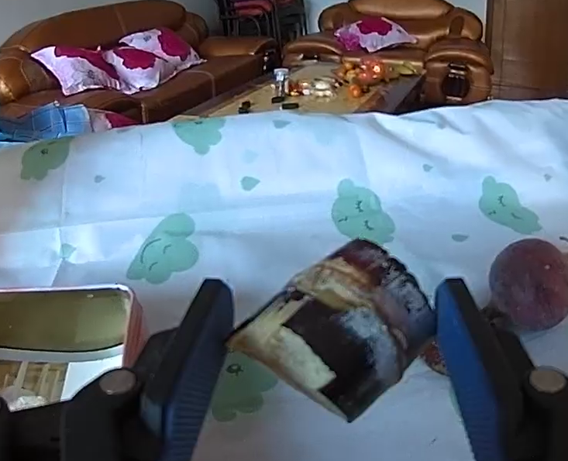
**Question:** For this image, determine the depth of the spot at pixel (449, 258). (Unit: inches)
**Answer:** 11.9 inches.

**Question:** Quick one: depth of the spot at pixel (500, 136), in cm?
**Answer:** 38.1 centimetres from the camera.

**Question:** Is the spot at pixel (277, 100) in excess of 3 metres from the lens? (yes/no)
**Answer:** No.

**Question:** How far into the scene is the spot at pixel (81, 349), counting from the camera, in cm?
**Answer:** 23.5 centimetres or so.

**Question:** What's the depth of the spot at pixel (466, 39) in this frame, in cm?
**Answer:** 323.4 centimetres from the camera.

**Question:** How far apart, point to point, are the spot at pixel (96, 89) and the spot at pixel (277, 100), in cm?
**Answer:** Just about 95.5 centimetres.

